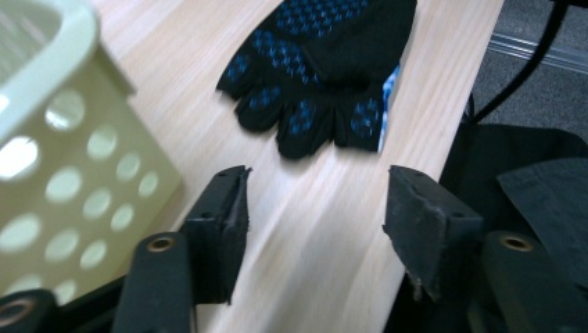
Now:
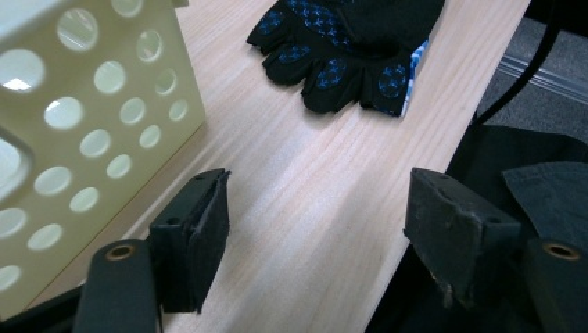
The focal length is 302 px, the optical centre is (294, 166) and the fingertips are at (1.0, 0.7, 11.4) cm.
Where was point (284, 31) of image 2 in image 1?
[252, 74]
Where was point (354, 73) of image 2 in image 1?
[326, 114]
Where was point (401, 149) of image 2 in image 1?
[381, 188]
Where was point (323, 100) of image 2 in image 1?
[297, 145]
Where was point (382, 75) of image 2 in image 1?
[354, 113]
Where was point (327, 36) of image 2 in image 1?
[297, 75]
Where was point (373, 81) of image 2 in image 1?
[345, 120]
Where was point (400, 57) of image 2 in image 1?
[370, 91]
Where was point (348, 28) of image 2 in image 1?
[315, 66]
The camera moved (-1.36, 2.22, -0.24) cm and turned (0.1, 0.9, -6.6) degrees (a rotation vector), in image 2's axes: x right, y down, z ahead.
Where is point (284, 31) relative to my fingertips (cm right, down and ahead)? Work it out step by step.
Same point in image 1: (252, 74)
Lens distortion: small
Corrected for the turn = (252, 74) rotated by (-0.1, -0.9, 6.6) degrees = (258, 70)
Parallax in y = 70 - 31 = 39 px
Pixels from centre = 70 - 166 = -96 px
Depth = (focal length × move down - pixels from centre × move ahead) / parallax = (302 × 2.22 - (-96) × (-0.24)) / 39 = (670.44 - 23.04) / 39 = 647.4 / 39 = 16.6 cm
Right of the camera = (x - centre x) × depth / focal length = (284 - 294) × 16.6 / 302 = -0.5 cm
Down from the camera = (y - centre y) × depth / focal length = (31 - 166) × 16.6 / 302 = -7.4 cm
Offset = (right, down, depth) - fingertips = (-0.5, -7.4, 16.6) - (1.0, 0.7, 11.4) = (-1.5, -8.1, 5.2) cm
Would closing now pinch that exact spot? no
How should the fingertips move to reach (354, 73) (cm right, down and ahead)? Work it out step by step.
Same point in image 1: (326, 114)
Lens distortion: small
Corrected for the turn = (326, 114) rotated by (-0.1, -0.9, 6.6) degrees = (327, 118)
Parallax in y = 118 - 73 = 45 px
Pixels from centre = 118 - 166 = -48 px
Depth = (focal length × move down - pixels from centre × move ahead) / parallax = (302 × 2.22 - (-48) × (-0.24)) / 45 = (670.44 - 11.52) / 45 = 658.92 / 45 = 14.6 cm
Right of the camera = (x - centre x) × depth / focal length = (354 - 294) × 14.6 / 302 = 2.9 cm
Down from the camera = (y - centre y) × depth / focal length = (73 - 166) × 14.6 / 302 = -4.5 cm
Offset = (right, down, depth) - fingertips = (2.9, -4.5, 14.6) - (1.0, 0.7, 11.4) = (1.9, -5.2, 3.2) cm
Would closing now pinch that exact spot? no
